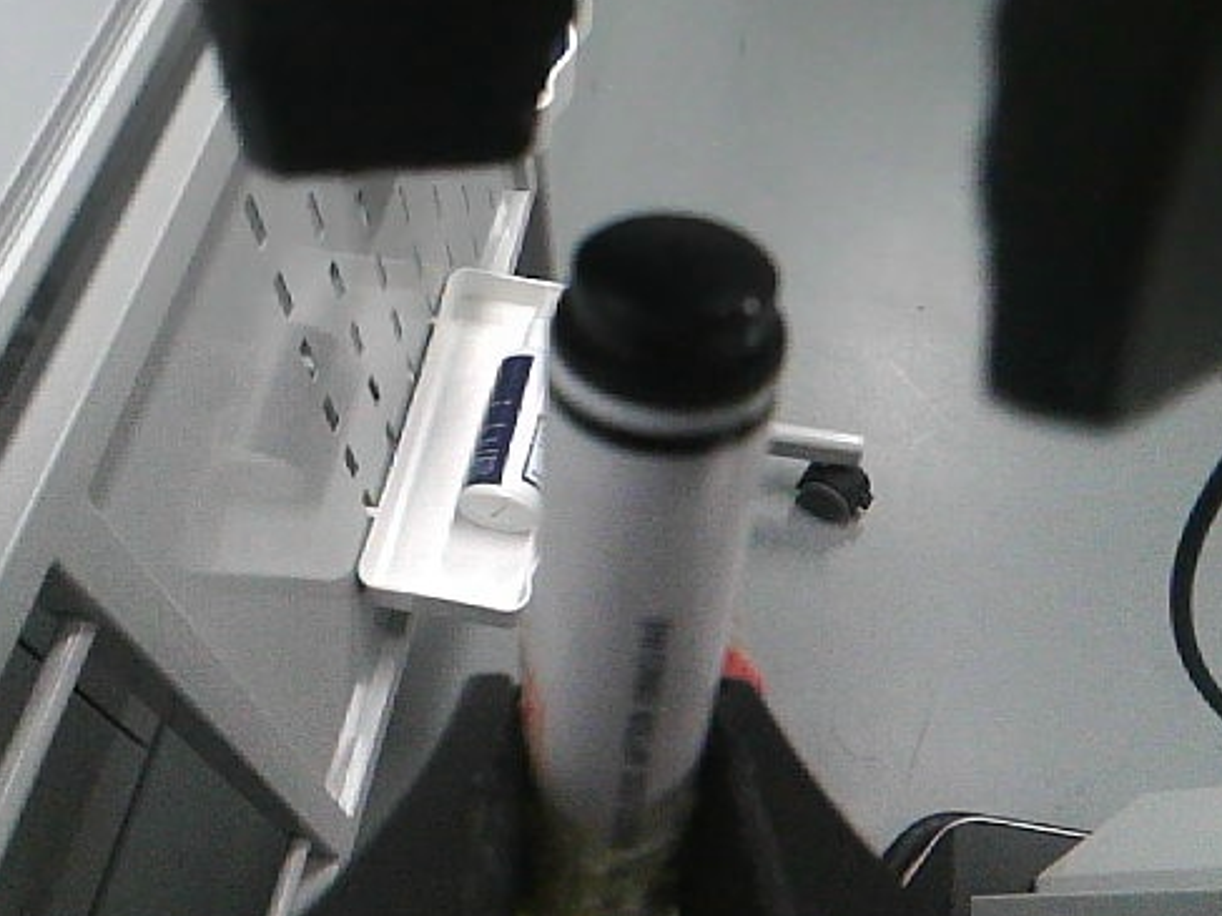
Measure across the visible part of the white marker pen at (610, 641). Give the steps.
Real size ≈ 1.5 cm
Opposite edges: (525, 625), (722, 662)
Size in the image = √((722 − 525)² + (662 − 625)²) = 200 px
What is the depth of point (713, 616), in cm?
8.8
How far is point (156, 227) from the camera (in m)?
0.344
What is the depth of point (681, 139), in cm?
145.0
